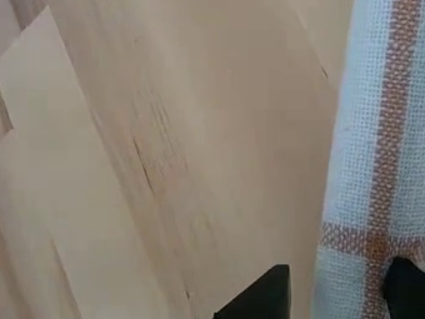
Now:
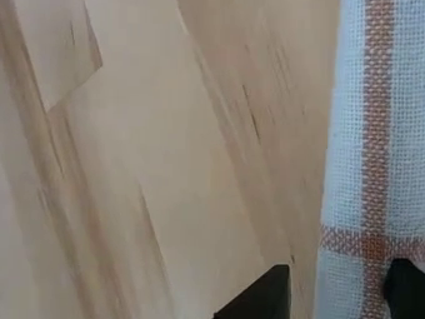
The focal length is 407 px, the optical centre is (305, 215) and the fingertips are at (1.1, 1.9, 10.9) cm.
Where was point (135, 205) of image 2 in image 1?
[52, 265]
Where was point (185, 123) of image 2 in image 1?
[88, 179]
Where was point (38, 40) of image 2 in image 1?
out of view
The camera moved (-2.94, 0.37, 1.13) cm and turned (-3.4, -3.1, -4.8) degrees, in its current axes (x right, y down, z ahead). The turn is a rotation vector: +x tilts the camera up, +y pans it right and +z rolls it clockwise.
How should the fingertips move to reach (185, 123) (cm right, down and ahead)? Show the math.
Same point in image 1: (88, 179)
Lens distortion: small
Corrected for the turn = (88, 179) rotated by (3.4, 3.1, 4.8) degrees = (119, 139)
Shift in x = 119 - 185 = -66 px
Pixels from centre = 119 - 305 = -186 px
Depth = (focal length * move right - pixels from centre * move ahead) / shift = (407 * (-2.94) - (-186) * 1.13) / (-66) = (-1196.58 - (-210.18)) / (-66) = -986.4 / (-66) = 14.9 cm
Right of the camera = (x - centre x) * depth / focal length = (185 - 305) * 14.9 / 407 = -4.4 cm
Down from the camera = (y - centre y) * depth / focal length = (123 - 215) * 14.9 / 407 = -3.4 cm
From the fingertips = (right, down, depth) - fingertips = (-4.4, -3.4, 14.9) - (1.1, 1.9, 10.9) = (-5.5, -5.3, 4.0) cm
Between the fingers? no
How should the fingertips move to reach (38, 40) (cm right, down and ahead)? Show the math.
Same point in image 1: out of view, so can't triangulate
Depth by eye ~ 18.1 cm
Right of the camera ~ -12.1 cm
Down from the camera ~ -7.9 cm
From the fingertips = (right, down, depth) - fingertips = (-12.1, -7.9, 18.1) - (1.1, 1.9, 10.9) = (-13.2, -9.8, 7.2) cm
Between the fingers? no
